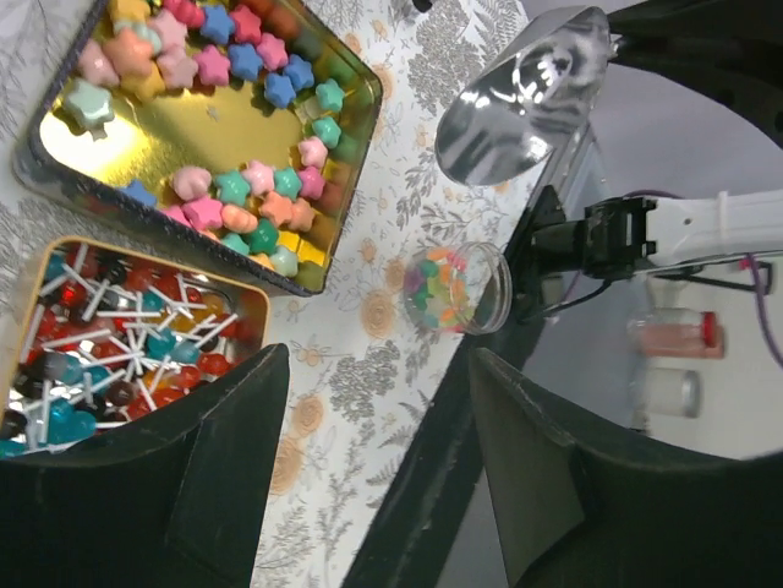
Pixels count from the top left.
Q: If you want to line up with the rectangular gold candy tin at (211, 128), is it a left or a right move?
A: Left
Q: Could you estimate how far the shiny metal scoop is from the fingertips of the gripper? Measure in centimetres.
A: 15.8 cm
Q: Distance the end effector must still advance to come level with the rectangular gold candy tin at (211, 128)? Measure in centimetres.
A: 19.7 cm
